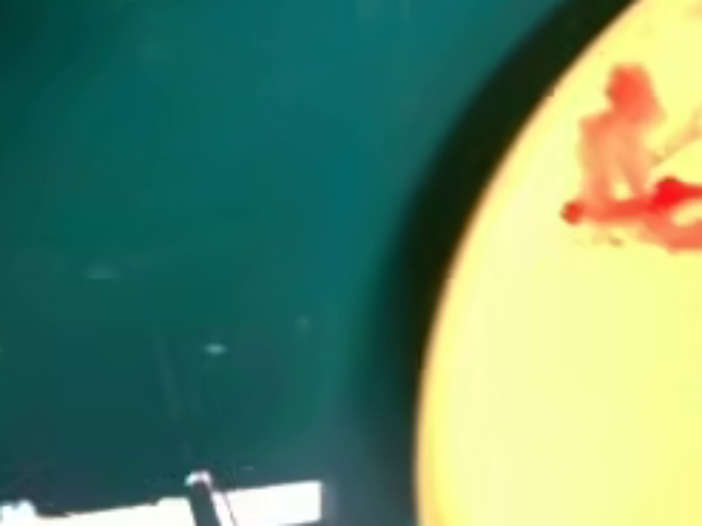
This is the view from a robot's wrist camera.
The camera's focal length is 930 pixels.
Q: Point (319, 376) is how far from the camera?
A: 17.1 centimetres
Q: Distance from point (433, 135) to point (49, 359)?
A: 7.6 centimetres
Q: Compute the depth of point (450, 362) in camera coordinates.
A: 16.6 centimetres
Q: Tell me the distance from the viewpoint to point (433, 135).
A: 16.3 centimetres
Q: Depth estimate for point (44, 365), please.
A: 15.6 centimetres
